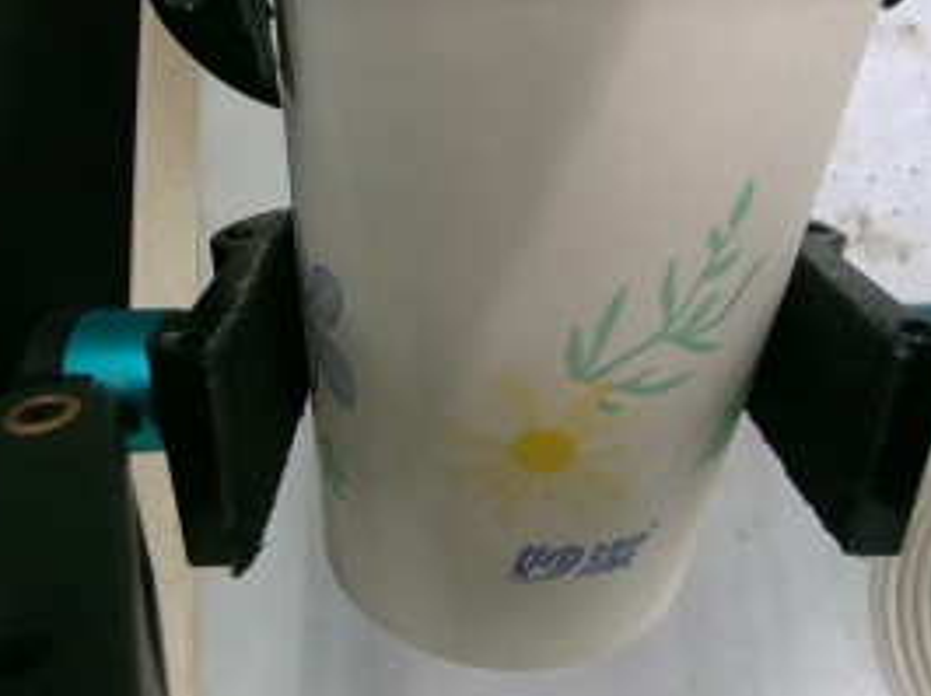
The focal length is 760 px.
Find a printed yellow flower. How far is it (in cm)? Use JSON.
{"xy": [533, 463], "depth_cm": 7.8}
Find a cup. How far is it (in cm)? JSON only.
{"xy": [568, 75], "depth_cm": 5.8}
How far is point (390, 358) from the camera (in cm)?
7.6
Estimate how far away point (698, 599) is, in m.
0.168
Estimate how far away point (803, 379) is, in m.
0.086
